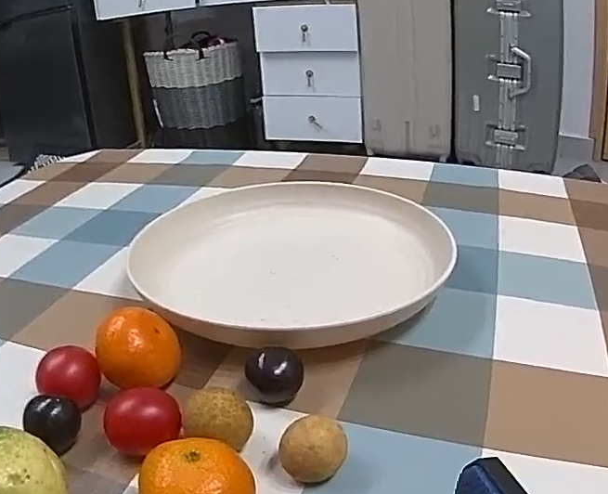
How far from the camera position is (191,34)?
2191 mm

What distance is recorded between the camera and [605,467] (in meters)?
0.205

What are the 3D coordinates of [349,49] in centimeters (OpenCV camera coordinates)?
(16.6, -66.2, 183.8)

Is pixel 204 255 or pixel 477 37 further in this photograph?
pixel 477 37

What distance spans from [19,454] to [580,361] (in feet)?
0.870

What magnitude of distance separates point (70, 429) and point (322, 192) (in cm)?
26.8

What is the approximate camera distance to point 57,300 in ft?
1.150

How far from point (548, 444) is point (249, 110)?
6.838 feet

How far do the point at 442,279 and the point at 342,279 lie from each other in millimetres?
74

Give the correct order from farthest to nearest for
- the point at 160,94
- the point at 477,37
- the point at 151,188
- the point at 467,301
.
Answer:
the point at 160,94, the point at 477,37, the point at 151,188, the point at 467,301

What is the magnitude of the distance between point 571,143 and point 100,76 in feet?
6.354

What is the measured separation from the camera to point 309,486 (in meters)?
0.207

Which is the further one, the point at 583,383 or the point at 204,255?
the point at 204,255

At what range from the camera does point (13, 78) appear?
218.8cm

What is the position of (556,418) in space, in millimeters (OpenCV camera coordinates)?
(118, 74, 235)

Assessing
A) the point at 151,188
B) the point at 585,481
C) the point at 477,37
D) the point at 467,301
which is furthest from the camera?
the point at 477,37

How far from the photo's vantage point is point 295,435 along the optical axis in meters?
0.203

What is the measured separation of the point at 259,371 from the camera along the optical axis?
0.246 m

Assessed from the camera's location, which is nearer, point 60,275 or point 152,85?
point 60,275

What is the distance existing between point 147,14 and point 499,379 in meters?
2.032

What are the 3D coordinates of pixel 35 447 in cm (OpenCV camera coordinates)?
(-9.1, 6.8, 17.1)

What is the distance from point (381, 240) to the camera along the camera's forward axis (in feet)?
1.283

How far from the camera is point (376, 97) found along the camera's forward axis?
188.0cm
